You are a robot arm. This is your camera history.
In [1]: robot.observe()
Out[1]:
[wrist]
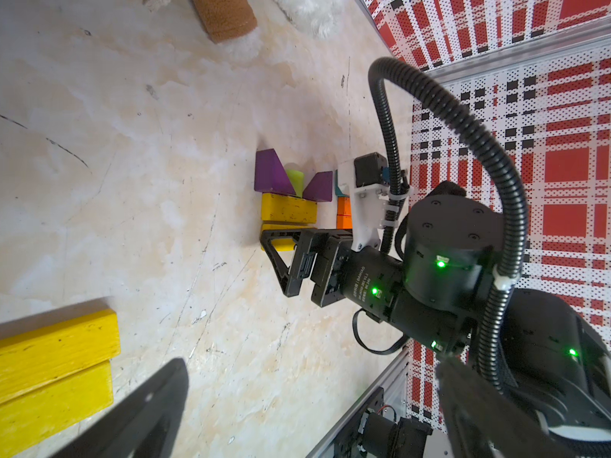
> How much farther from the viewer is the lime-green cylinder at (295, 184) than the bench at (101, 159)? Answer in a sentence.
The distance from the camera to the lime-green cylinder at (295, 184) minus the distance to the bench at (101, 159) comes out to 5.4 inches.
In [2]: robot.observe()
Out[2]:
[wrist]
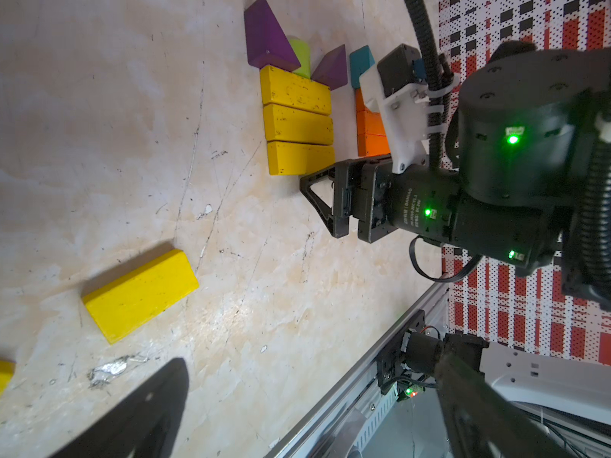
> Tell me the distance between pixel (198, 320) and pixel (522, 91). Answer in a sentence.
The actual distance between pixel (198, 320) and pixel (522, 91) is close to 9.8 inches.
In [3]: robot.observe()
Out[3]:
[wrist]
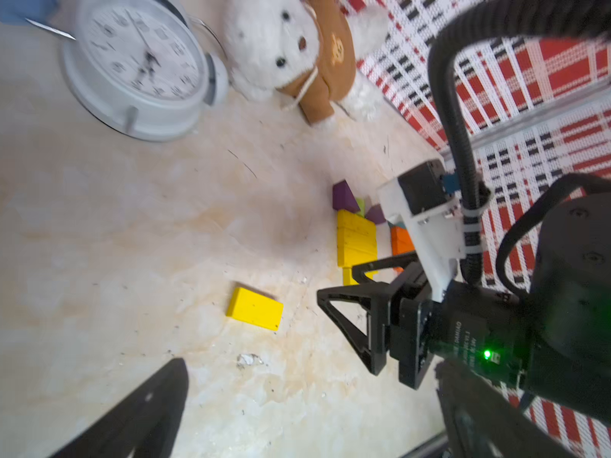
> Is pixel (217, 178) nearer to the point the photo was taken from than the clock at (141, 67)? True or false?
False.
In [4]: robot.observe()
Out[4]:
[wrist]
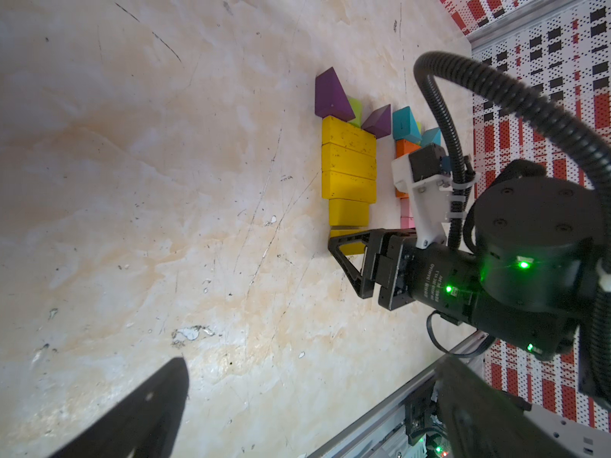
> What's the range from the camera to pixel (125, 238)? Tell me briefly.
Pixel (125, 238) has a depth from the camera of 7.2 inches.
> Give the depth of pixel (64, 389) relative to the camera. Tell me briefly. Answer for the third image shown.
Pixel (64, 389) appears at a camera distance of 7.5 inches.
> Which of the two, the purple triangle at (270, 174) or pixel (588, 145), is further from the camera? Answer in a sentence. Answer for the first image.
Comparing pixel (588, 145) and the purple triangle at (270, 174), the more distant object is pixel (588, 145).
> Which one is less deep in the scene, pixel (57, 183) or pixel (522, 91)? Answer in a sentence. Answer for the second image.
Between pixel (57, 183) and pixel (522, 91), the one more in the foreground is pixel (522, 91).
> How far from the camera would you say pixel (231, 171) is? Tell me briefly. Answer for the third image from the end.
The range from the camera to pixel (231, 171) is 8.9 inches.
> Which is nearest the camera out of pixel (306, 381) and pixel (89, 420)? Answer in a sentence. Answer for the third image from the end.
Of pixel (89, 420) and pixel (306, 381), the one nearer the lens is pixel (89, 420).
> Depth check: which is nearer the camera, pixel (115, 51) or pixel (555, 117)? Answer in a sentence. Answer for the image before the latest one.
Measured from the camera, the closer of pixel (115, 51) and pixel (555, 117) is pixel (115, 51).
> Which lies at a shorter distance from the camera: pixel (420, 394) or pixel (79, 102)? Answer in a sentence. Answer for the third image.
Weighing pixel (420, 394) against pixel (79, 102) for camera distance, the nearer is pixel (79, 102).
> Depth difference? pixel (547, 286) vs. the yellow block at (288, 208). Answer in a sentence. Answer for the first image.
How much farther pixel (547, 286) is than the yellow block at (288, 208) from the camera: 10.1 inches.
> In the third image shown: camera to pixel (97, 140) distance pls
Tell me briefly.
From the lens, pixel (97, 140) is about 9.2 inches away.
